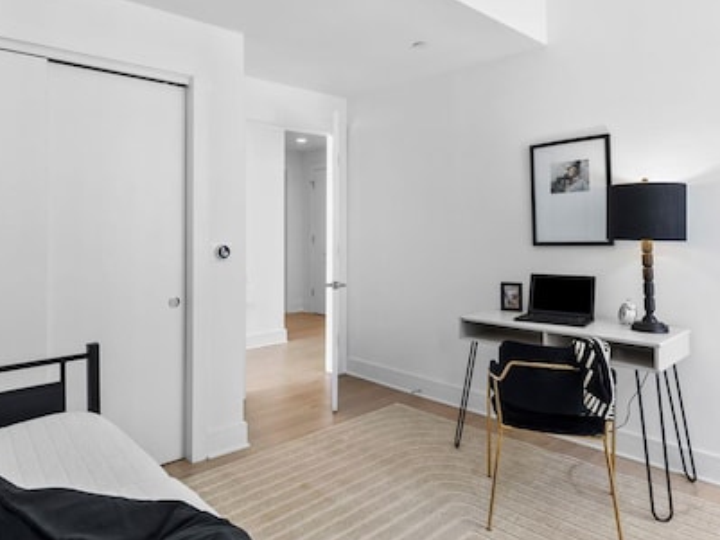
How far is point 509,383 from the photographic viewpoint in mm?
2281

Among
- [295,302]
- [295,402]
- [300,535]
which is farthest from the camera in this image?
[295,302]

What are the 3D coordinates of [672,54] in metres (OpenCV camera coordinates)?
(1.59, -1.10, 2.65)

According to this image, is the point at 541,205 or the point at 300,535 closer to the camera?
the point at 300,535

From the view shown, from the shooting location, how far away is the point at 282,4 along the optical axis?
2573 mm

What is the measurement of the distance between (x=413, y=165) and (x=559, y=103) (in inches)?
46.9

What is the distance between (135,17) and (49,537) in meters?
2.55

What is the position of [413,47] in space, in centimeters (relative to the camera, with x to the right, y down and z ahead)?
(33, -137, 319)

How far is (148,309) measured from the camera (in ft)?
9.11

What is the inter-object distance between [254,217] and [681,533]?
14.7 feet

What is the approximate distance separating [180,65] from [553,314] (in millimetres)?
2414

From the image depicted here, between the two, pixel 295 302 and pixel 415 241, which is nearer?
pixel 415 241

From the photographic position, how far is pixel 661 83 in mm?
2701

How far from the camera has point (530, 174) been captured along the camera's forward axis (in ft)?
10.8

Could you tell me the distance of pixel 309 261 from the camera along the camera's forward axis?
758 centimetres

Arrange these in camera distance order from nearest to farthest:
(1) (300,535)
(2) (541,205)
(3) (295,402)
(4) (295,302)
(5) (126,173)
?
(1) (300,535), (5) (126,173), (2) (541,205), (3) (295,402), (4) (295,302)

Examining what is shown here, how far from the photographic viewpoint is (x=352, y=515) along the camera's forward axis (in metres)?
2.36

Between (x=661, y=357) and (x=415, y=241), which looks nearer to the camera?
(x=661, y=357)

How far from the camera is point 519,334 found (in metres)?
3.01

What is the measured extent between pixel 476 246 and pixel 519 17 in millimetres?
1456

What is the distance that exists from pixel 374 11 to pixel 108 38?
1304 millimetres

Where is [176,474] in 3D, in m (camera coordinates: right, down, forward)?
(-0.93, 1.03, 2.79)

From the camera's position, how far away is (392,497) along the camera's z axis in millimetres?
2515
